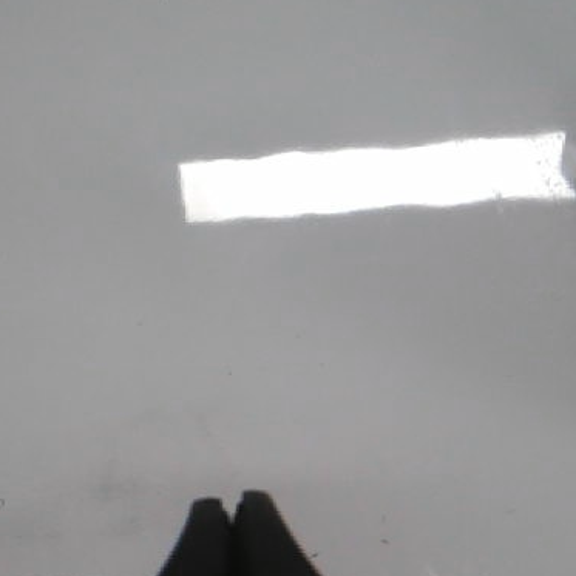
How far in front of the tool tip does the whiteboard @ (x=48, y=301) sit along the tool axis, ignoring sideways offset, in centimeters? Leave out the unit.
16.7
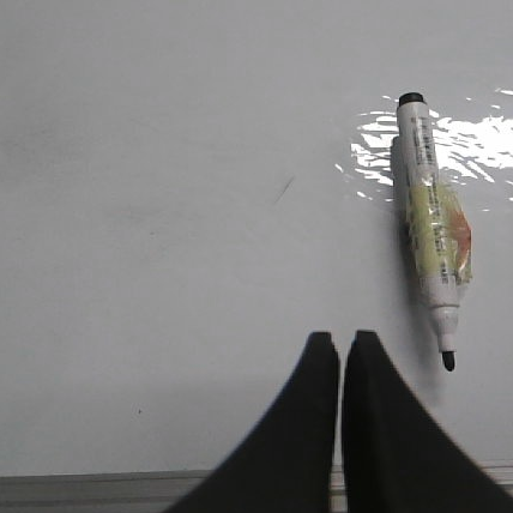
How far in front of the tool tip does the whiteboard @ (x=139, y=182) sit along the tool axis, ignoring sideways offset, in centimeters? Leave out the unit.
18.4
